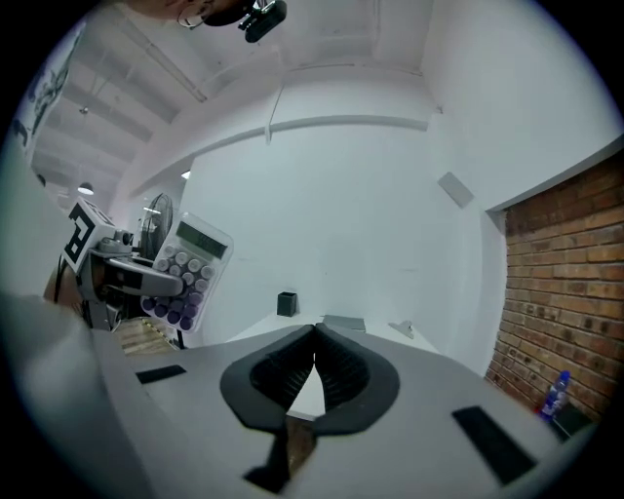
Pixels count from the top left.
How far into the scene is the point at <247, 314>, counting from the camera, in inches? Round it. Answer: Around 40 in.
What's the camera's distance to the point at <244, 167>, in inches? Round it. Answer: Around 47 in.
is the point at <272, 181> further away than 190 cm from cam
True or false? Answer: False.
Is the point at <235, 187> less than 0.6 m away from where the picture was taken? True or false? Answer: False.
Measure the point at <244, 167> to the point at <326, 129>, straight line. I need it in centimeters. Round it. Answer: Around 81 cm.
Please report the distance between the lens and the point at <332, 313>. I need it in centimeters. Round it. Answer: Around 87 cm.
